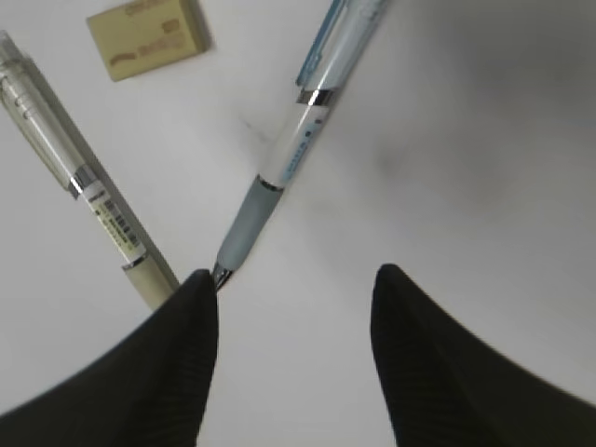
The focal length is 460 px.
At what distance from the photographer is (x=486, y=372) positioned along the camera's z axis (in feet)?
0.24

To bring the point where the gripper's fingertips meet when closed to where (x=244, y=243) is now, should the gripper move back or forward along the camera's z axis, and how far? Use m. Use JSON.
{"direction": "forward", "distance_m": 0.049}

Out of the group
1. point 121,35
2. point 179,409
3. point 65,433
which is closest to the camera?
point 65,433

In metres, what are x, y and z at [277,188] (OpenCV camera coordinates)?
(-0.008, -0.006, 0.163)

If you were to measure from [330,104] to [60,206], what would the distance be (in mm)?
109

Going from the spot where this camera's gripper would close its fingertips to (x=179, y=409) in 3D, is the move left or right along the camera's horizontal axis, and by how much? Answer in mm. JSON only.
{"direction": "left", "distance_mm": 22}

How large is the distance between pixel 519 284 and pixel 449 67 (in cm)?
8.9

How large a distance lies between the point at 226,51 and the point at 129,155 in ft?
0.17

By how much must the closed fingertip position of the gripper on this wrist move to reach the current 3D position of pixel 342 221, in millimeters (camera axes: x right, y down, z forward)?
(17, -20, 52)

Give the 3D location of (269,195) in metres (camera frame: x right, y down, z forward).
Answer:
(-0.011, -0.004, 0.162)

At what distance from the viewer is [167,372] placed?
0.08 metres

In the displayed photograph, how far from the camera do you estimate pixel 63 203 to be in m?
0.17

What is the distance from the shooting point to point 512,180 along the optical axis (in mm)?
165

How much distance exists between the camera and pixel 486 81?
0.15m

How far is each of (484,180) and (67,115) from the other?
15.1 centimetres

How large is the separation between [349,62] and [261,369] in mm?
132

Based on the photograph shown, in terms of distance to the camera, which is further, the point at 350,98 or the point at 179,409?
the point at 350,98

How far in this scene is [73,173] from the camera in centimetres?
16.3

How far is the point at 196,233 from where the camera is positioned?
17.8 cm

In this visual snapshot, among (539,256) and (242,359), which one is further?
(242,359)

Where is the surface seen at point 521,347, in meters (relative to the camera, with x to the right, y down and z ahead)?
(0.091, 0.058, 0.190)

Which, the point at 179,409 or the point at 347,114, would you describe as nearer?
the point at 179,409

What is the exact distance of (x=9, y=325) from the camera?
7.76 inches

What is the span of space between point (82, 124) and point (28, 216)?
45mm

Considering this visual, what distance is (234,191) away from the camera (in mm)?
171

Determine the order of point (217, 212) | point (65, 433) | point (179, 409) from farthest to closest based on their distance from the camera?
point (217, 212) → point (179, 409) → point (65, 433)

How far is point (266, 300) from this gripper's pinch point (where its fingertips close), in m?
0.07
